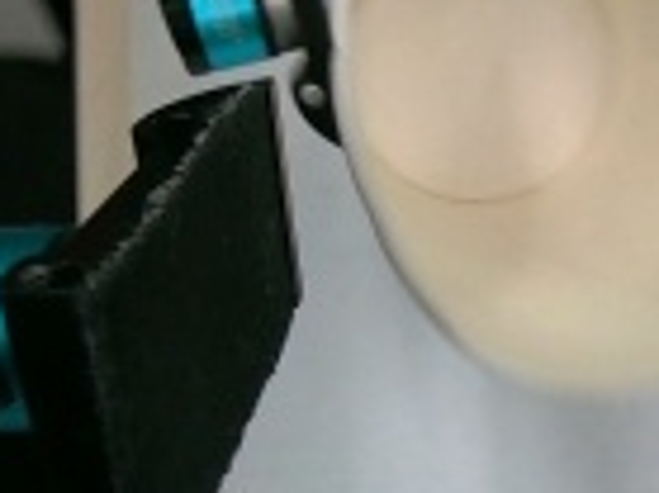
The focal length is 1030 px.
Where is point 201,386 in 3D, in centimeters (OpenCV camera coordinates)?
(-1.0, 1.2, 9.3)

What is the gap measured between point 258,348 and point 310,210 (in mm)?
144

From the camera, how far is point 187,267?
9.1cm

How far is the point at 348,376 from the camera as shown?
0.233 meters

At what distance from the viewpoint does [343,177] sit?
25.2 centimetres

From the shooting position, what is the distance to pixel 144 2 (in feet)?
0.936

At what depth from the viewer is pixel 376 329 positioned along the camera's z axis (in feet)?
0.773

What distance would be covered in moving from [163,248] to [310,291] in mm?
156

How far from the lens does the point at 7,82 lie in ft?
1.327

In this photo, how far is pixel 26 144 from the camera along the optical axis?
38.6cm

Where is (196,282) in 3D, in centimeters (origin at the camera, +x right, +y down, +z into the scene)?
(-1.0, 0.3, 9.2)

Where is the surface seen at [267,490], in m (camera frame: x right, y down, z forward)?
(-0.011, 0.051, 0.226)

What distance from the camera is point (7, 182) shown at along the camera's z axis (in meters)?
0.379

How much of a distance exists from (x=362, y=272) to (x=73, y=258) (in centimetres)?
16.4

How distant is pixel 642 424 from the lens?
0.216 meters

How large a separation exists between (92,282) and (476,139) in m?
0.105
